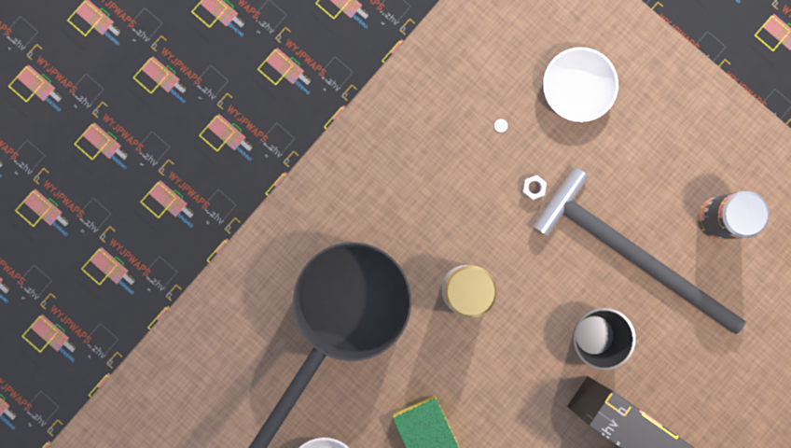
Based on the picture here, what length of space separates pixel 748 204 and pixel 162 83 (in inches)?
52.91

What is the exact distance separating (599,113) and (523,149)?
0.125m

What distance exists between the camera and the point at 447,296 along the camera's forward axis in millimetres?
1395

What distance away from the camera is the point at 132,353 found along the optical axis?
59.07 inches

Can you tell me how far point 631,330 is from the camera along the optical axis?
142.8 cm

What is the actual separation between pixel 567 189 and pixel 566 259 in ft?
0.355

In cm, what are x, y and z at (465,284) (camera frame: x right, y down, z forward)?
(10.0, 8.5, 139.4)

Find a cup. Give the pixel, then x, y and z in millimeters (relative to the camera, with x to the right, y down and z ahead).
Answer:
[604,339], at (318, 175, 1497)

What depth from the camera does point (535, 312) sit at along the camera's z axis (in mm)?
1503

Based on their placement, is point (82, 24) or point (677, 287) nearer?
point (677, 287)

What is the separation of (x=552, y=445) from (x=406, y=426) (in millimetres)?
227

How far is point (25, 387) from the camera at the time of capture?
218.9 cm

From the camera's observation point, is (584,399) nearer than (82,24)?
Yes

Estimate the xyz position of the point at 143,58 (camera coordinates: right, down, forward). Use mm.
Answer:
(-567, -372, 2217)

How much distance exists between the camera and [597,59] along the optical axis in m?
1.496

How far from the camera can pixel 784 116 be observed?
7.258 ft

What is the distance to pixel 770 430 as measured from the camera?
149.6cm

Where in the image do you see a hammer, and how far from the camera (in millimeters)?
(629, 249), 1481 millimeters

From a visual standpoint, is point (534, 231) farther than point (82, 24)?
No
